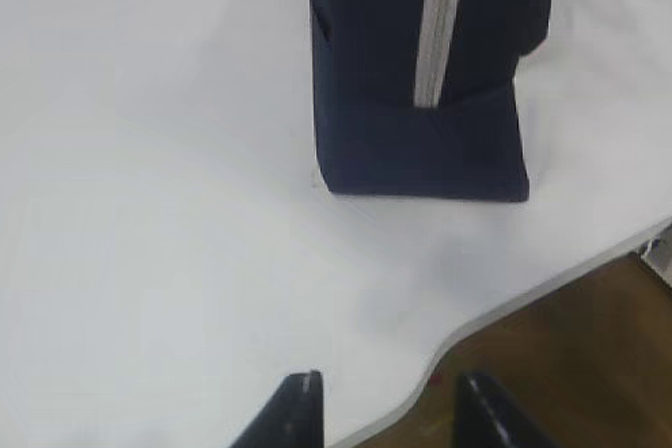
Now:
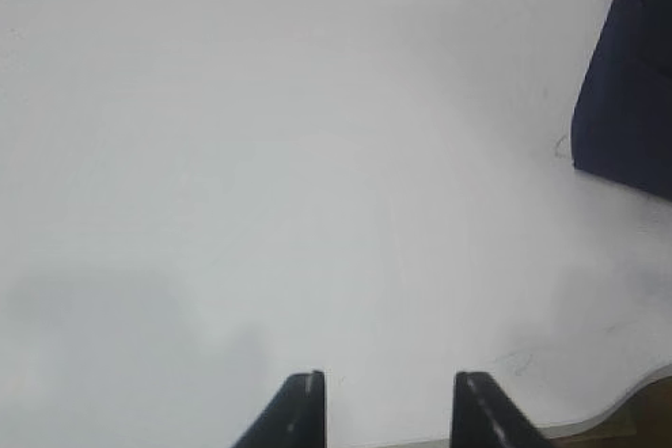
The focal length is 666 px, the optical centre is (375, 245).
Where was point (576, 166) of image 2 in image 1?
[332, 191]
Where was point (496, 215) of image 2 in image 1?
[279, 255]
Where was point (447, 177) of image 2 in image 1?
[225, 234]
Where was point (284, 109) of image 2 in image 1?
[45, 219]
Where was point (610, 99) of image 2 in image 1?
[339, 128]
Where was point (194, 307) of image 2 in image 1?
[7, 446]
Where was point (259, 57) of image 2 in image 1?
[3, 175]
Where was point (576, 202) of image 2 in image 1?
[344, 222]
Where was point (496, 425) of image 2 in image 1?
on the gripper
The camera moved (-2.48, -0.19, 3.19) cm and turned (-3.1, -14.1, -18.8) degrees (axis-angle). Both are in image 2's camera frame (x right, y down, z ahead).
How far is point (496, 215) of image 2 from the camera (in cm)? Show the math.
In image 1: (279, 255)
Lens distortion: small
With the camera's turn undone = (279, 255) rotated by (3.1, 14.1, 18.8) degrees = (449, 215)
Shift in x = 449 - 496 = -47 px
Pixels from centre = 449 - 375 = 74 px
Depth = (focal length · move right - pixels from centre · move ahead) / shift = (666 · (-2.48) - 74 · 3.19) / (-47) = (-1651.68 - 236.06) / (-47) = -1887.74 / (-47) = 40.2 cm
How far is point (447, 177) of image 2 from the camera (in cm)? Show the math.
In image 1: (225, 234)
Lens distortion: small
With the camera's turn undone = (225, 234) rotated by (3.1, 14.1, 18.8) degrees = (405, 179)
Shift in x = 405 - 447 = -42 px
Pixels from centre = 405 - 375 = 30 px
Depth = (focal length · move right - pixels from centre · move ahead) / shift = (666 · (-2.48) - 30 · 3.19) / (-42) = (-1651.68 - 95.7) / (-42) = -1747.38 / (-42) = 41.6 cm
